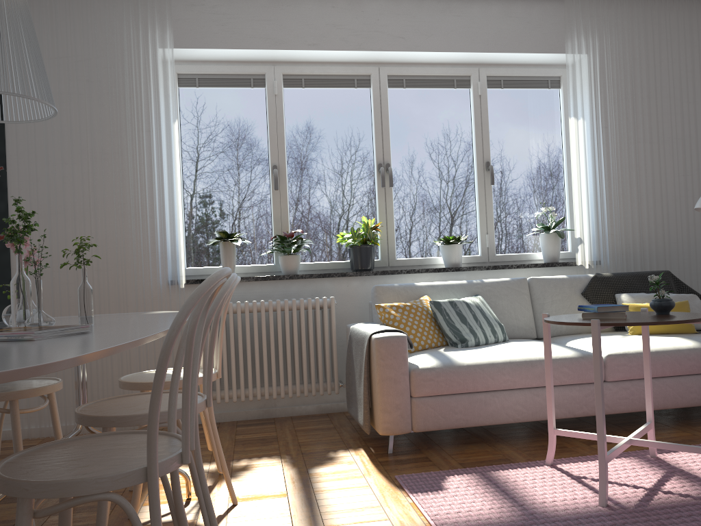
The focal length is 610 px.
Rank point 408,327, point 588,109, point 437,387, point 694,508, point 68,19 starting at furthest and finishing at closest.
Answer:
point 588,109
point 68,19
point 408,327
point 437,387
point 694,508

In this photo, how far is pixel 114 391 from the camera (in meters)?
3.78

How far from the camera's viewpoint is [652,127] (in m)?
4.42

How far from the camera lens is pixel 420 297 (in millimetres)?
3814

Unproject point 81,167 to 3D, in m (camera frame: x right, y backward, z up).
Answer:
(-1.69, -3.80, 0.66)

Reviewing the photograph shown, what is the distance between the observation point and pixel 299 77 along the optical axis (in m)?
4.33

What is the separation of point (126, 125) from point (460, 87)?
2.38 m

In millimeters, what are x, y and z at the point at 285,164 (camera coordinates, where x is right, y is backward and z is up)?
(-456, -4279, 767)

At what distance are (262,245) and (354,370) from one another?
50.2 inches

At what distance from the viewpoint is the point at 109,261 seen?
379 centimetres

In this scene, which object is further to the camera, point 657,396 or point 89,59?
point 89,59

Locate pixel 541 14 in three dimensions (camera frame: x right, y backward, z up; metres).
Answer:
(1.38, -4.38, 1.87)

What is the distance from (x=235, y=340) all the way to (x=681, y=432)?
2.64m

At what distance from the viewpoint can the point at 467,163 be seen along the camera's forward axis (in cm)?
454

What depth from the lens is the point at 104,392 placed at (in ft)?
12.4

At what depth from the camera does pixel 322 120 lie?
4.37 m

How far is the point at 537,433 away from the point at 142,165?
285 cm

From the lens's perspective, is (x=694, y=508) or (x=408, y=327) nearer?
(x=694, y=508)

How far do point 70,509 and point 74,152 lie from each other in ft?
9.29

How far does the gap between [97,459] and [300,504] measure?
49.2 inches

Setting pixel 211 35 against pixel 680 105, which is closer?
pixel 211 35

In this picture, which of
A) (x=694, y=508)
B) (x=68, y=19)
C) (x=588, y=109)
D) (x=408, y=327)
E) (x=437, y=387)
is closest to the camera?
(x=694, y=508)

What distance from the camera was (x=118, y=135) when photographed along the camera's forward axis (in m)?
3.84
